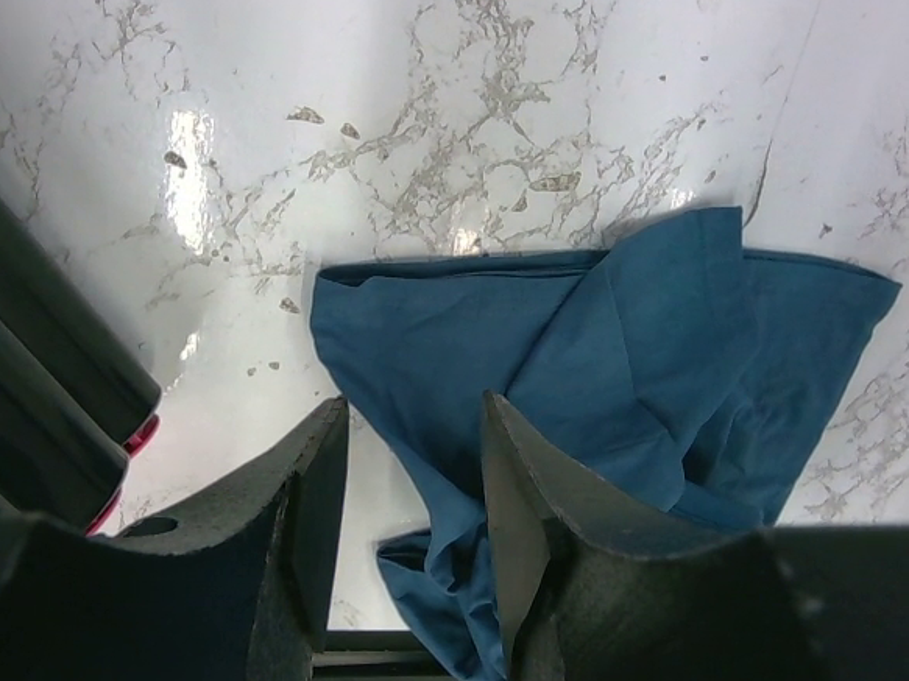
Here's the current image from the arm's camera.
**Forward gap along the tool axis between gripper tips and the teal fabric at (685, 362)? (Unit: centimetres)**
11.8 centimetres forward.

